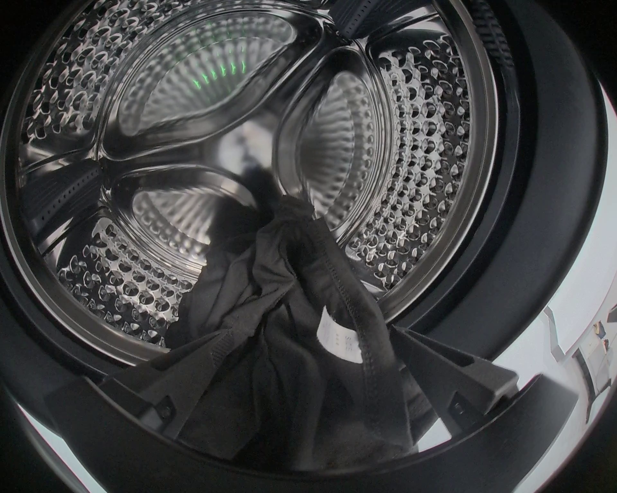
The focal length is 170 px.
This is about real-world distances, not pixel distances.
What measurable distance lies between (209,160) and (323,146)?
17.1 centimetres

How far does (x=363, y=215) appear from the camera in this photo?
13.02 inches

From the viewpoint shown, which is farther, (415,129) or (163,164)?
(415,129)

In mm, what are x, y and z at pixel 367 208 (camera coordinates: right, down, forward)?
(120, -75, 322)

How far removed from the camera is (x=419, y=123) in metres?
0.18

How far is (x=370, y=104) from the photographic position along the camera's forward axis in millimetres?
220

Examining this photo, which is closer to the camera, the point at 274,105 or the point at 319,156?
the point at 274,105

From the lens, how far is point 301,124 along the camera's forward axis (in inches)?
7.91

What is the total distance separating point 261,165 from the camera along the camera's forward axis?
0.21 m

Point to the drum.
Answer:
(193,96)

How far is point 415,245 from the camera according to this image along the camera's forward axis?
0.21m

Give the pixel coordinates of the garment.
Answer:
[289, 307]

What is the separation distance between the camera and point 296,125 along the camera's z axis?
0.650ft

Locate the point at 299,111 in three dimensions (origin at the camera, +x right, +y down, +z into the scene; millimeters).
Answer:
(-12, -182, 188)

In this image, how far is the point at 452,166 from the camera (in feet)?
0.53

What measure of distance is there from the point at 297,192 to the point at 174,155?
7.12 inches

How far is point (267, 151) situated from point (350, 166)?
0.524ft

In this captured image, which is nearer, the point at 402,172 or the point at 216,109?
the point at 216,109

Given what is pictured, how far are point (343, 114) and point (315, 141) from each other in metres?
0.07
